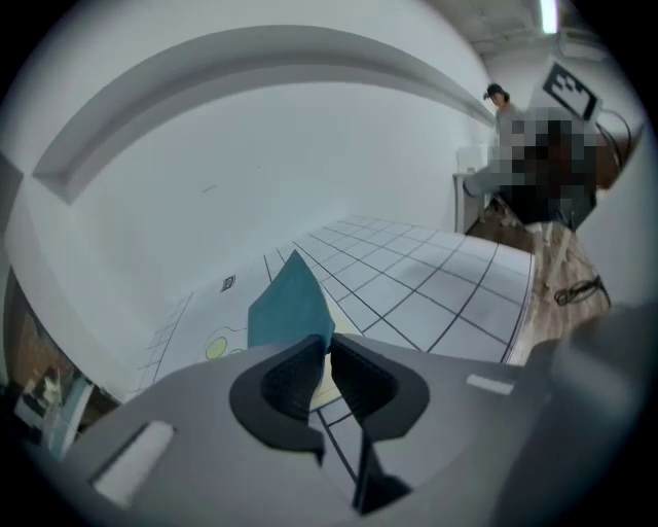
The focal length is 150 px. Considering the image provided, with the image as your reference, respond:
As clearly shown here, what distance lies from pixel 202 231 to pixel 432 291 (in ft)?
2.02

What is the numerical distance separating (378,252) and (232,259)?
1.558 feet

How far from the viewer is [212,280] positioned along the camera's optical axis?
47.5 cm

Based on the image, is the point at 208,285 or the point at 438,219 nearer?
the point at 208,285

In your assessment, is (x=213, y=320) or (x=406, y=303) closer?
(x=406, y=303)

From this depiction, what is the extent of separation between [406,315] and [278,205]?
0.51 metres

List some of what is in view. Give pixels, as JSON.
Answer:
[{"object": "teal cover", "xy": [288, 304]}]

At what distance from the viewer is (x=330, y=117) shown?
1.553ft

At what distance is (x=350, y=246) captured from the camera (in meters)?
0.39

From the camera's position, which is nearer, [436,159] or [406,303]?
[406,303]

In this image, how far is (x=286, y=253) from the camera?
1.535ft

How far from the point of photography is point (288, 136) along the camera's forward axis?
1.447 ft

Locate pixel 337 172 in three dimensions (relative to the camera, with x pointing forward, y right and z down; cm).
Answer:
(56.7, 4.0, -35.4)

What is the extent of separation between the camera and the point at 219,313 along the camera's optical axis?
0.970 ft

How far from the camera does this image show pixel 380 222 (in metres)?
0.46

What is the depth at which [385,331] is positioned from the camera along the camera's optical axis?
0.17 metres

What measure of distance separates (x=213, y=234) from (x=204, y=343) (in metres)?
0.35

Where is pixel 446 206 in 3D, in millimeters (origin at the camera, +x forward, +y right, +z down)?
(1024, 951, -440)
